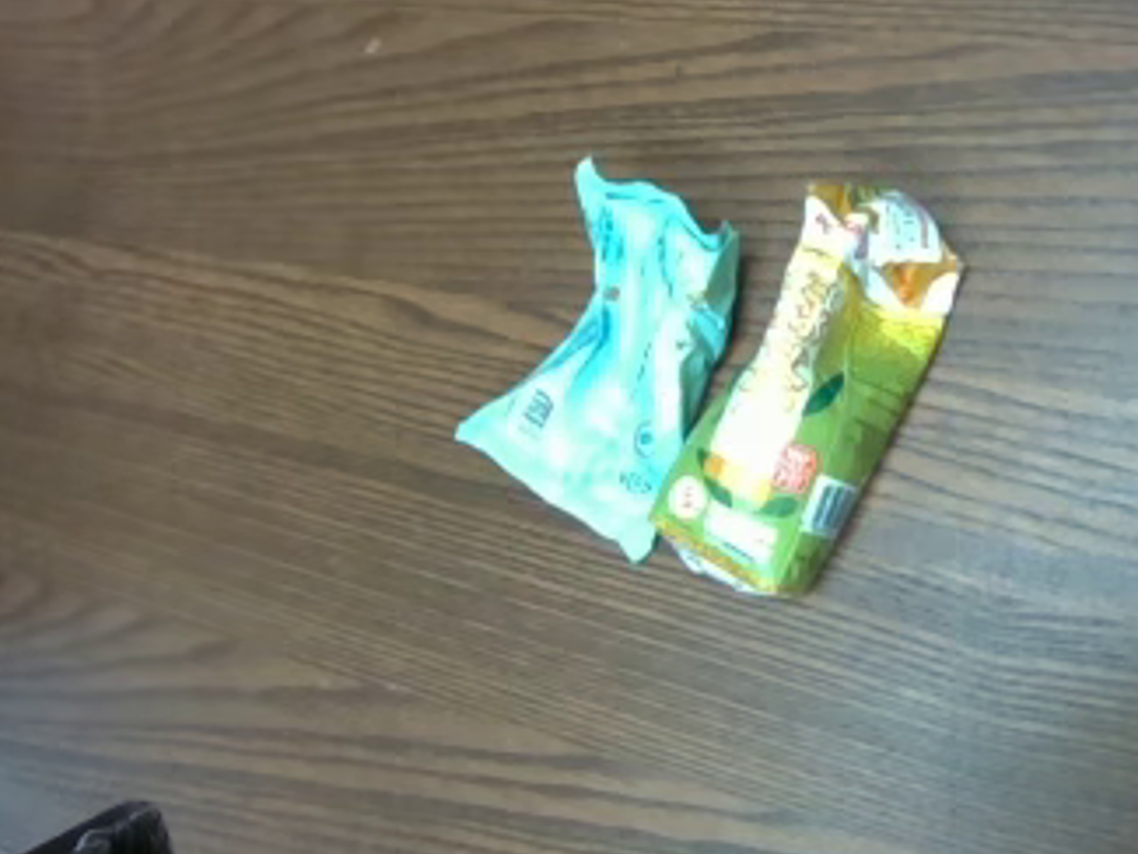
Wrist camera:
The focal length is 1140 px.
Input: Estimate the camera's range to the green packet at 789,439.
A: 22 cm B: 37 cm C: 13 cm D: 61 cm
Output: B
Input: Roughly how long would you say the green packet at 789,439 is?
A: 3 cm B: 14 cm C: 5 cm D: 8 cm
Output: B
